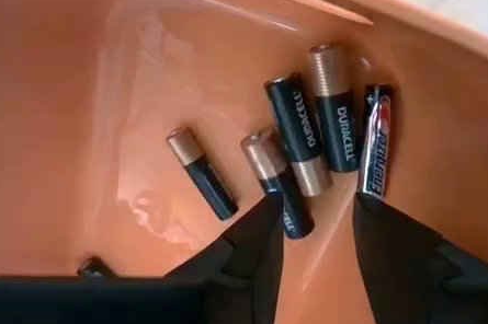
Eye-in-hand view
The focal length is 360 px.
Question: Which way, left or right in the camera's view, would the small battery seen at (181, 140) move if kicked on the side turned away from the dark battery seen at (327, 61)? Format: JSON
Answer: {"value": "right"}

Question: Would pulling the small battery seen at (181, 140) toward the dark battery seen at (327, 61) mean dragging it to the left in the image? Format: JSON
Answer: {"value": "no"}

